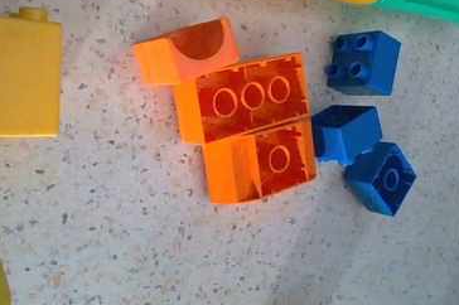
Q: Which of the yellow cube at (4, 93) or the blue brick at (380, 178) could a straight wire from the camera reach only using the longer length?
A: the blue brick
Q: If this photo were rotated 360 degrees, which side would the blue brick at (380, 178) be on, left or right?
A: right
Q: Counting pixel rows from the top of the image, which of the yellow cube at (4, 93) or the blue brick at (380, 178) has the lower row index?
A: the yellow cube
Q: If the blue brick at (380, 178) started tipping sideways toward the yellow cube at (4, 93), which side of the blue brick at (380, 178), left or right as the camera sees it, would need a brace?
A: left
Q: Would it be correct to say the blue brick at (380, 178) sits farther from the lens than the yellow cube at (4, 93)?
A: yes
